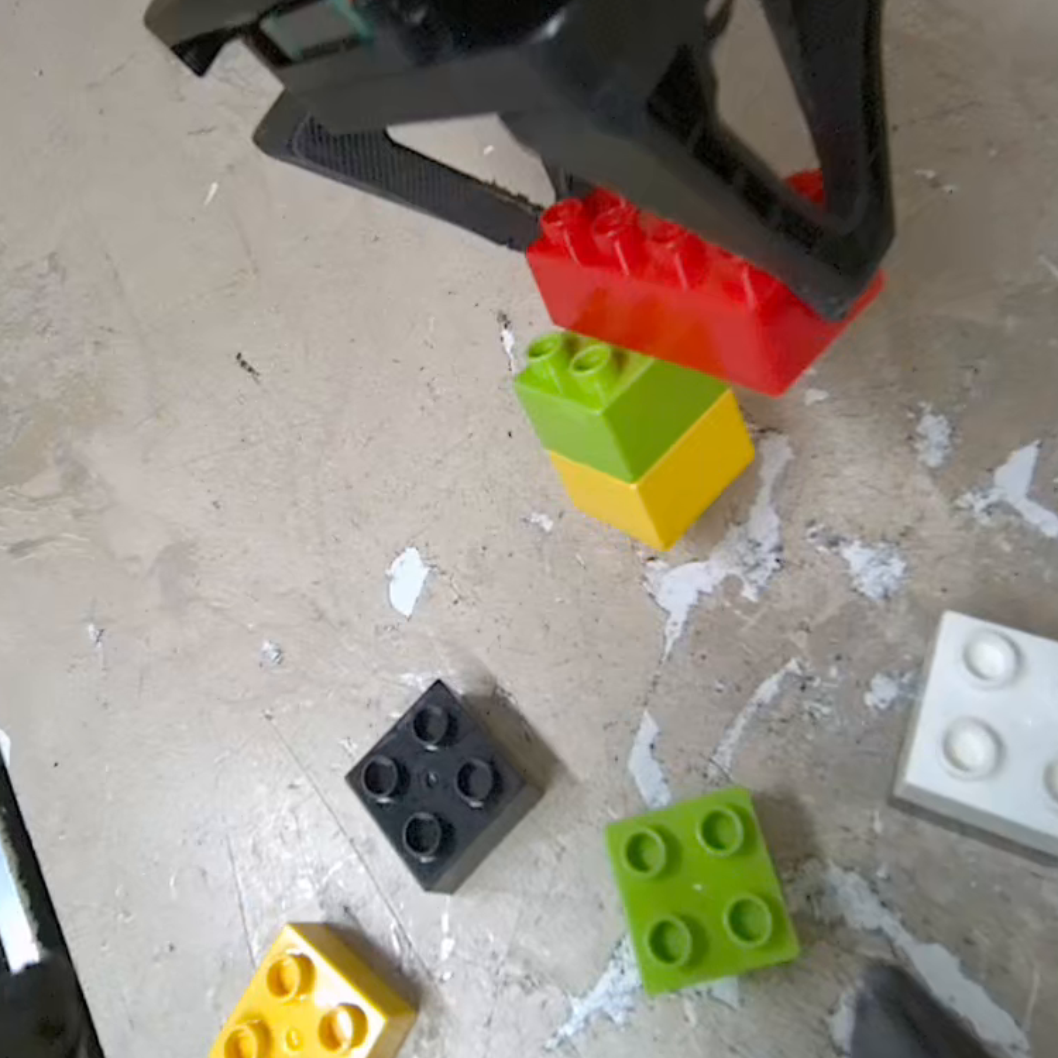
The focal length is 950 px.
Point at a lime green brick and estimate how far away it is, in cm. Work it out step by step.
Pixel: (614, 404)
Edges: (517, 378), (683, 434)
Apparent span = √((683 − 517)² + (434 − 378)²) = 175 px
Real span ≈ 3.7 cm
Distance from the camera = focal length × real span / apparent span = 950 × 3.7 / 175 = 20.1 cm
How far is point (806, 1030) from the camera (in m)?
0.196
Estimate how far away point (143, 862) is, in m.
0.255
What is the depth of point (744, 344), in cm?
16.5
